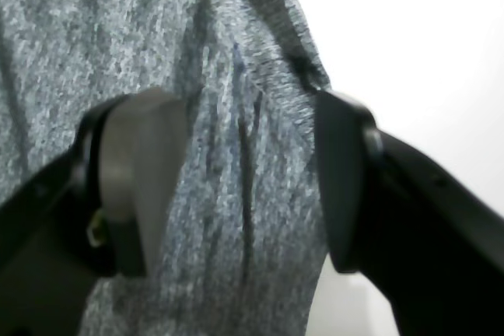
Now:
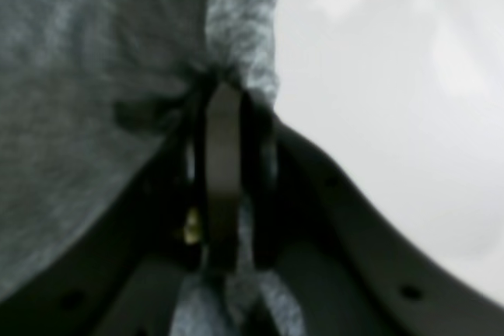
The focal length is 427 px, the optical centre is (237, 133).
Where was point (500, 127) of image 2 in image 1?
out of view
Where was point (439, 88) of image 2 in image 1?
out of view
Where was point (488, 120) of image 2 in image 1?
out of view
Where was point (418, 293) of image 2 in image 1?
on the gripper
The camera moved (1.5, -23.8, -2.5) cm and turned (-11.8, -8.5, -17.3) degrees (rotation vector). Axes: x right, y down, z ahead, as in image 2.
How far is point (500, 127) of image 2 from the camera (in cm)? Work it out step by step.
Match in image 1: out of view, so can't triangulate
Estimated depth ~ 20.2 cm
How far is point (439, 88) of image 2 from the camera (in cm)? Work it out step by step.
Match in image 1: out of view, so can't triangulate
Estimated depth ~ 20.1 cm
